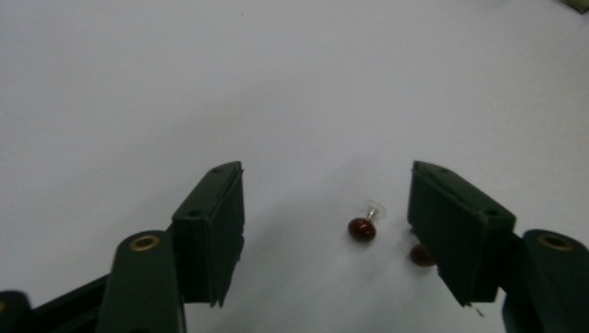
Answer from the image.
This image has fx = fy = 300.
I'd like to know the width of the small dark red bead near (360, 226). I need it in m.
0.011m
